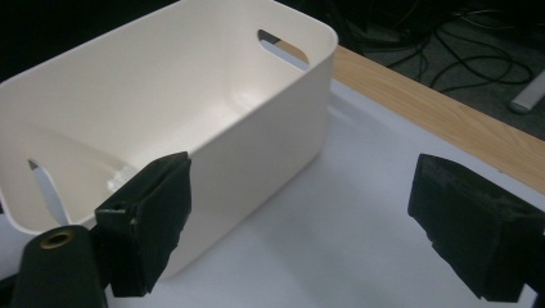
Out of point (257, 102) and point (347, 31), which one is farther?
point (347, 31)

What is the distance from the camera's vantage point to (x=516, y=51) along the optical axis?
137.1 cm

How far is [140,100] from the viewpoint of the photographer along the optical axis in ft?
1.065

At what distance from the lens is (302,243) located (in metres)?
0.277

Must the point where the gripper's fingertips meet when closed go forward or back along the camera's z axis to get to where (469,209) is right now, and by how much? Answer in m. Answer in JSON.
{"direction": "back", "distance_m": 0.045}

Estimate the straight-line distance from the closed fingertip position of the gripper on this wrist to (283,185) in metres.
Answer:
0.195

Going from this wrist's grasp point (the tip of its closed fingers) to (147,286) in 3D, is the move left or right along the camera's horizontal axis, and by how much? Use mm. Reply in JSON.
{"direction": "left", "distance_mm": 39}

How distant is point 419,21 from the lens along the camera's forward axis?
139.5 cm

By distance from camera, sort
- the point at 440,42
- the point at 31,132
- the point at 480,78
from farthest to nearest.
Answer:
1. the point at 440,42
2. the point at 480,78
3. the point at 31,132

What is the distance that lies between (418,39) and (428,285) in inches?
63.14

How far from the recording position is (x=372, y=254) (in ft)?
0.865

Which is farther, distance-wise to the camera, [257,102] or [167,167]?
[257,102]

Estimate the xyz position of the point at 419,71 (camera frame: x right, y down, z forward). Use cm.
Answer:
(72.6, -40.6, 136.8)

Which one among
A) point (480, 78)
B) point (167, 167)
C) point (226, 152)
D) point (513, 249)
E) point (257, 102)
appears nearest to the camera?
point (513, 249)

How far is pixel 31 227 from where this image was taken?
0.152 m

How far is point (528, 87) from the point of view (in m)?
1.171

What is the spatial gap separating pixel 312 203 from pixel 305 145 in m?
0.066

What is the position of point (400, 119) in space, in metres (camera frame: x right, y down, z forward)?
(0.166, -0.043, 0.360)

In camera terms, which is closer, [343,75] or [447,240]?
[447,240]

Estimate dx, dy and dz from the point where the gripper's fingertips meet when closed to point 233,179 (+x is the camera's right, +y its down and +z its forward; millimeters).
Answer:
(-39, 14, 108)

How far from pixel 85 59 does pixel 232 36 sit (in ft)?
0.529

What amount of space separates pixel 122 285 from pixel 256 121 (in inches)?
5.57

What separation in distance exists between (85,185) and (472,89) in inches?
59.27

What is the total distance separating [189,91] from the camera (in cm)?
36.3

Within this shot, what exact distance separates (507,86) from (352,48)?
0.707m

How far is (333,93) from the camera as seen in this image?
0.402 meters

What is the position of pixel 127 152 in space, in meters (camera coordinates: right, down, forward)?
(-0.179, -0.002, 0.346)
